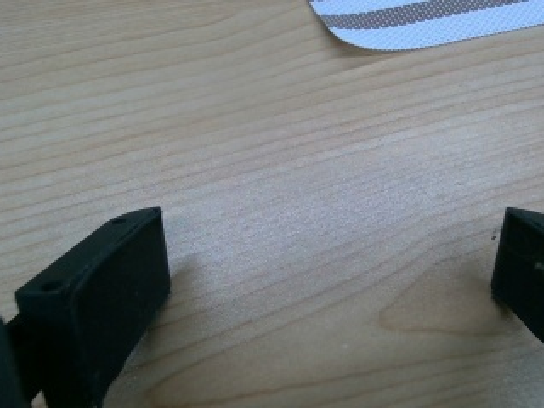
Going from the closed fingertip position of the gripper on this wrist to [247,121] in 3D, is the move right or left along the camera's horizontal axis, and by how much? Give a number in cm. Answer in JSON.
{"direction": "left", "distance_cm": 2.5}

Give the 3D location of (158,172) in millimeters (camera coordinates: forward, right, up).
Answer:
(117, -35, 10)

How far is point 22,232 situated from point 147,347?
52 mm

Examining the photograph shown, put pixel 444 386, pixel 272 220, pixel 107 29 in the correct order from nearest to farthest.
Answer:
pixel 444 386, pixel 272 220, pixel 107 29

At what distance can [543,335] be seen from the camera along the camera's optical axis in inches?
2.81

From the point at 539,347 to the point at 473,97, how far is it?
0.084 m

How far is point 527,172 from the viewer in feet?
0.369

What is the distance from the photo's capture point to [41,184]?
117mm

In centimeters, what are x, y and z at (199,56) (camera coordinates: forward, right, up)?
(14.0, -2.7, 5.5)

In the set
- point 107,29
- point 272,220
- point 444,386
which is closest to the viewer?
point 444,386

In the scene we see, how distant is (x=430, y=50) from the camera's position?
0.453 ft

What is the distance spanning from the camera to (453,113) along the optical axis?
124 millimetres

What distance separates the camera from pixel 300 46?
0.462 feet

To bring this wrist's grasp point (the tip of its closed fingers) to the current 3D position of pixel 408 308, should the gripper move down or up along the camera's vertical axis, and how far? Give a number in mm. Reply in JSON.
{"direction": "down", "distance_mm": 21}

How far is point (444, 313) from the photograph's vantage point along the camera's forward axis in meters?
0.094

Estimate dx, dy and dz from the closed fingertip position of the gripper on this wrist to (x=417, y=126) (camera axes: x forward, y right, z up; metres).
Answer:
(0.010, 0.032, 0.033)

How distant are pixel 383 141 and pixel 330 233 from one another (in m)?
0.038

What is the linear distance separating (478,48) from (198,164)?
0.116 metres

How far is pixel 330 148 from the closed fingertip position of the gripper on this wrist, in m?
0.026

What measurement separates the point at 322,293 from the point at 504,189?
0.066 metres

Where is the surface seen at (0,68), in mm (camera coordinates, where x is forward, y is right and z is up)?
(140, -99, 50)

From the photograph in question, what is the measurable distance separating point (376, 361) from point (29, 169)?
0.386 ft

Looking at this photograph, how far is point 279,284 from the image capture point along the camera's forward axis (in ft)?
0.327

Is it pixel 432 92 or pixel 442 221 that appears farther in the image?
pixel 432 92

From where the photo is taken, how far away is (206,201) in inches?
4.41

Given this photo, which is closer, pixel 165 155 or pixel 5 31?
pixel 165 155
